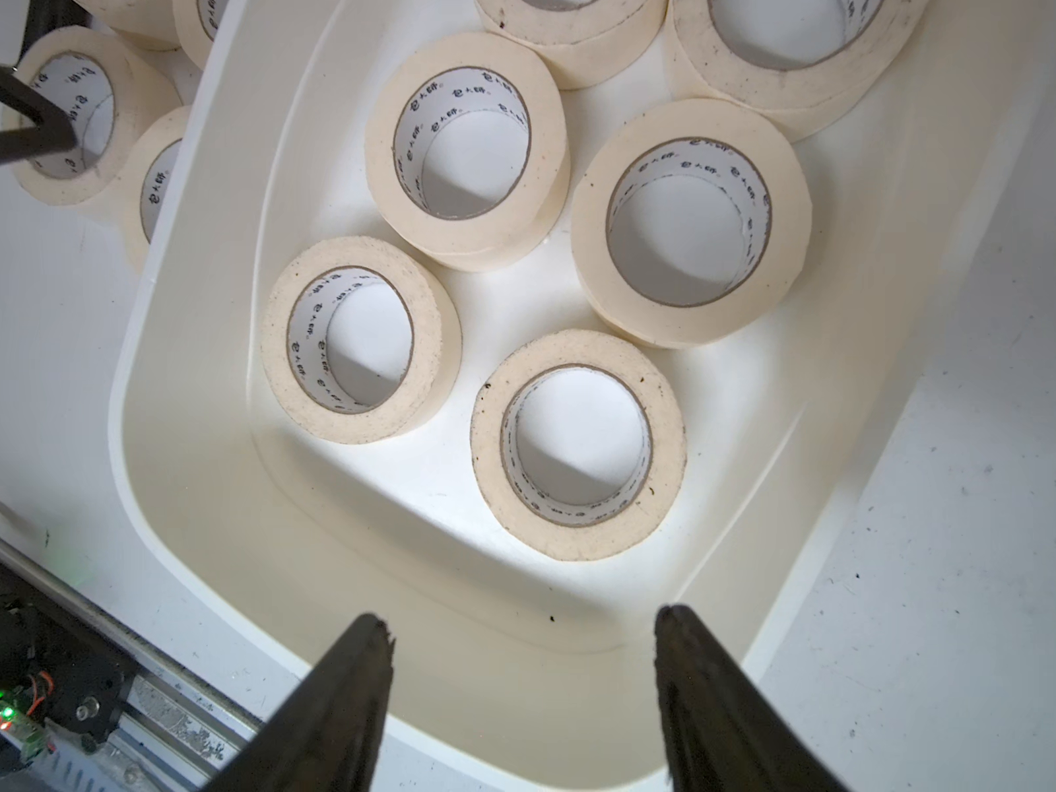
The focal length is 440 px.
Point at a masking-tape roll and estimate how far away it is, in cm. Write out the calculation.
Pixel: (705, 138)
Edges: (640, 116), (738, 328)
Span in pixels = sqrt((738 - 640)**2 + (328 - 116)**2) = 234 px
True span ~ 11.4 cm
Distance from the camera = focal length * true span / span in pixels = 440 * 11.4 / 234 = 21.4 cm
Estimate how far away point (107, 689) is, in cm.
32.4
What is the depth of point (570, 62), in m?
0.248
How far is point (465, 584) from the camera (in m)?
0.282
